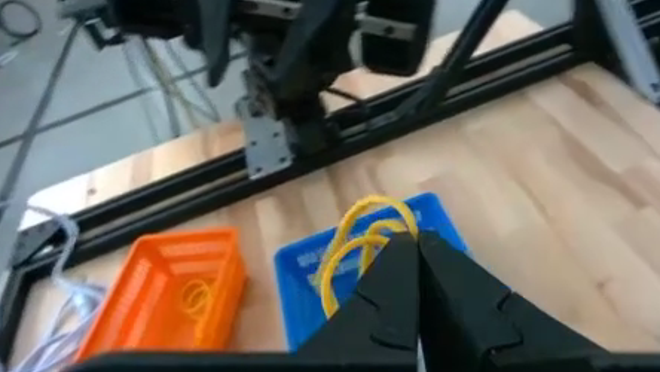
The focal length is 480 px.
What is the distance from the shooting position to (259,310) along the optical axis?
467 millimetres

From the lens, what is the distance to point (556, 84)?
22.14 inches

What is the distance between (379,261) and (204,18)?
0.641ft

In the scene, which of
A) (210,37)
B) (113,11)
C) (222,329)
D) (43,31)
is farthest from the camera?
(43,31)

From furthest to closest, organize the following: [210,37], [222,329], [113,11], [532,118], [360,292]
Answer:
[532,118]
[222,329]
[113,11]
[210,37]
[360,292]

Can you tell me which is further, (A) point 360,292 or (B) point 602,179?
(B) point 602,179

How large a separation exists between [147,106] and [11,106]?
118.4 cm

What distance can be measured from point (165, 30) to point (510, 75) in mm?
429

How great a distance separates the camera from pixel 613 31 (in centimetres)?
51.7

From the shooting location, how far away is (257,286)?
0.49 meters

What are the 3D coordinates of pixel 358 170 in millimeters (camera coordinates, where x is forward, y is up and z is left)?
(560, 18, -35)

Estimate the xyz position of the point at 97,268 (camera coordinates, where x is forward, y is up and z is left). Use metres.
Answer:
(0.575, -0.093, 0.263)

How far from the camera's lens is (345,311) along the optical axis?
0.07 metres

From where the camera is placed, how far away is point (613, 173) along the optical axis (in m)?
0.45

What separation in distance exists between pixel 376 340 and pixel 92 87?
3427 mm

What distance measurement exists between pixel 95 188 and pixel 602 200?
0.63 metres

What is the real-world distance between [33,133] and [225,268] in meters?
2.93

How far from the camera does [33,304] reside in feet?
1.84

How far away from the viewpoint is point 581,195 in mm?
442

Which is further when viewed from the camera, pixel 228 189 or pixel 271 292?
pixel 228 189

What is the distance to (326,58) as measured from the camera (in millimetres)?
278

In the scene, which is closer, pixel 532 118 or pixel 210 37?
pixel 210 37

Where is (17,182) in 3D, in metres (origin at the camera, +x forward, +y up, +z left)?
(2.551, 0.022, 1.564)
